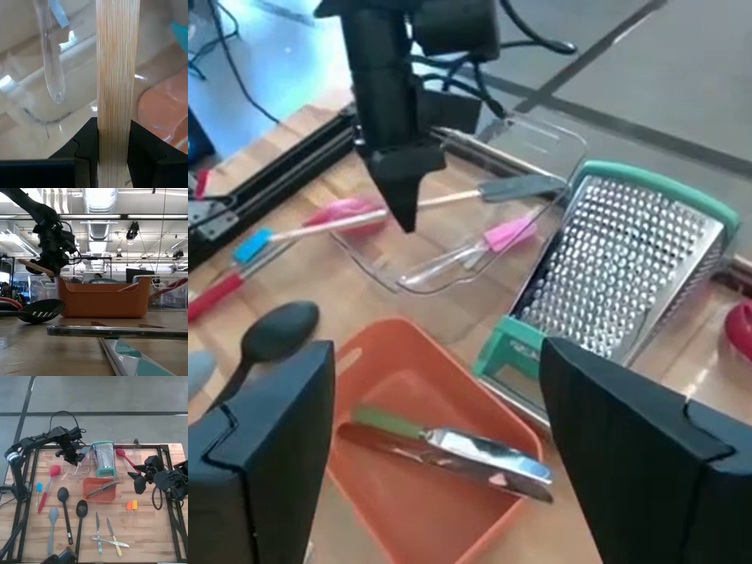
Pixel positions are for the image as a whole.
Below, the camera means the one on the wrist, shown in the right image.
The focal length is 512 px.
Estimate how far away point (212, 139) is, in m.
2.584
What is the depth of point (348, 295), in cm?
61.3
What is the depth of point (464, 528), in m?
0.420
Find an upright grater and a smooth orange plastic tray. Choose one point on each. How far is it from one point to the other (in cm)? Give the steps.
Upright grater: at (621, 282), depth ≈ 42.5 cm
Smooth orange plastic tray: at (426, 384), depth ≈ 50.3 cm
Offset in the image plane ≈ 18.8 cm
Depth offset = 50.3 - 42.5 = 7.8 cm
Total distance = √(offset in the image plane² + depth offset²) = √(18.8² + 7.8²) = 20.4 cm
